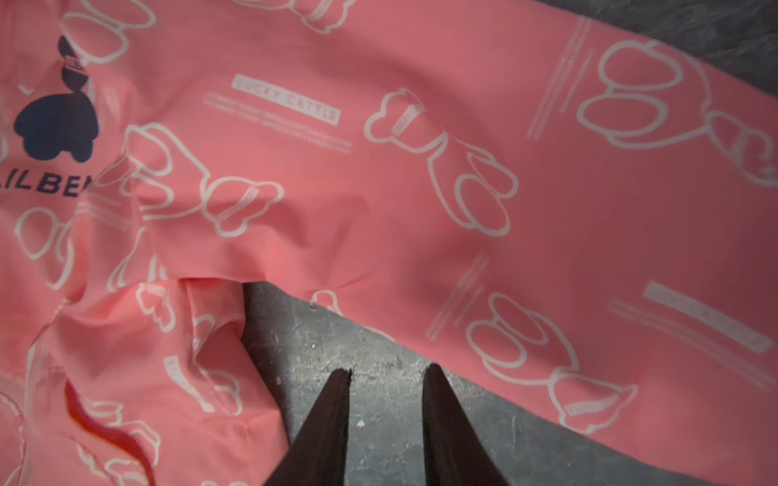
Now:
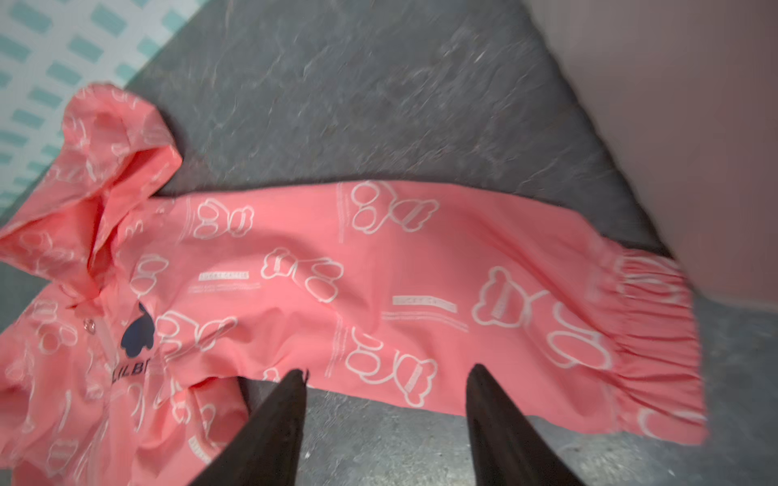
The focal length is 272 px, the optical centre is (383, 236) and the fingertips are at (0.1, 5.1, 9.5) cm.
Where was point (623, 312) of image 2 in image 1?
out of view
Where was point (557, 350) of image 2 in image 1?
out of view
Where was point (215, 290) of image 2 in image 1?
[258, 121]
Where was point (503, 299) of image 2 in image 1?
out of view
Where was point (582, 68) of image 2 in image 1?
out of view
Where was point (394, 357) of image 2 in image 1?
[562, 360]
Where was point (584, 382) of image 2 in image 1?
out of view
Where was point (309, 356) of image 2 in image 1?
[401, 297]
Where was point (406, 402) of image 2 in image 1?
[558, 421]
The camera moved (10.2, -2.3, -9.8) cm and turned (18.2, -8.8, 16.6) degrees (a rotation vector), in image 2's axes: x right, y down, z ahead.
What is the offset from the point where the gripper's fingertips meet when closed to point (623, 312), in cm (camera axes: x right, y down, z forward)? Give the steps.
Match in image 1: out of view, so can't triangulate
Depth by eye ≈ 14.0 cm
Right of the camera ≈ 12.4 cm
Down from the camera ≈ 3.7 cm
Offset = (right, down, depth) - fingertips = (12.4, 3.7, 14.0) - (0.1, 5.1, 9.5) = (12.3, -1.4, 4.5) cm
If I closed now, would that point be between the fingertips? no
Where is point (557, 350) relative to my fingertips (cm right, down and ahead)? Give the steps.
Match in image 1: out of view, so can't triangulate
Depth by eye ≈ 14.2 cm
Right of the camera ≈ 9.1 cm
Down from the camera ≈ 5.5 cm
Offset = (right, down, depth) - fingertips = (9.1, 5.5, 14.2) - (0.1, 5.1, 9.5) = (9.0, 0.4, 4.7) cm
If I closed now, would that point be between the fingertips? no
